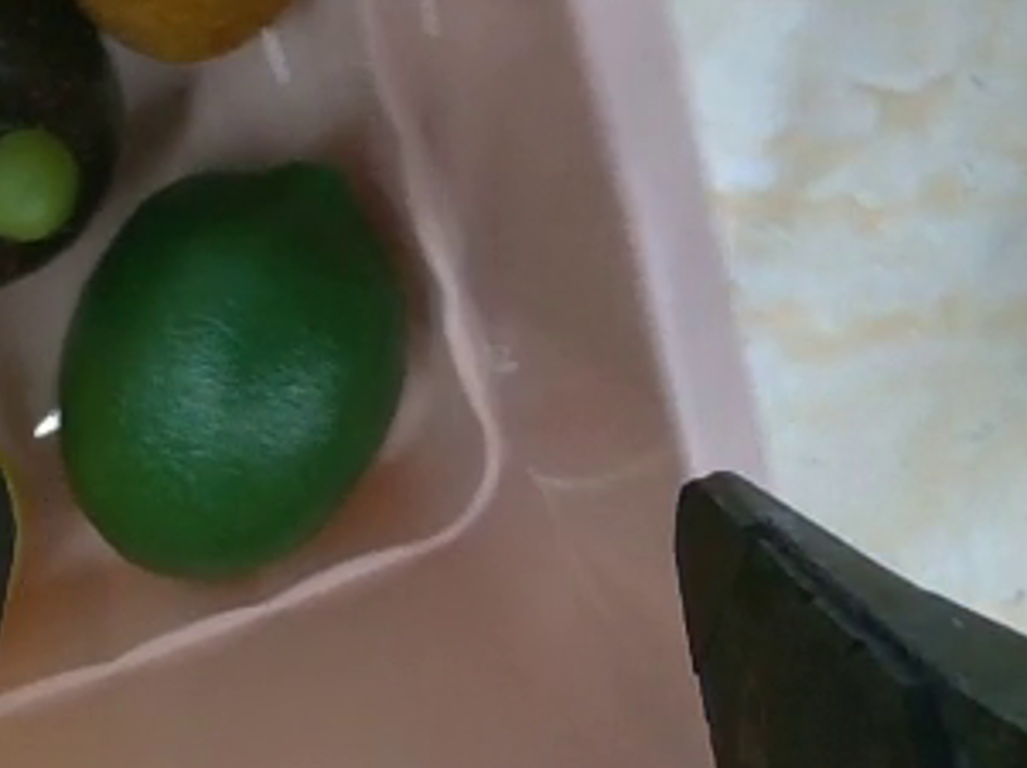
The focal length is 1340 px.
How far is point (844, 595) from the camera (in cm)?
10.6
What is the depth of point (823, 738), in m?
0.10
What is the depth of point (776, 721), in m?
0.12
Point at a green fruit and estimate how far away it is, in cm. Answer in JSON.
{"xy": [233, 353], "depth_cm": 24.3}
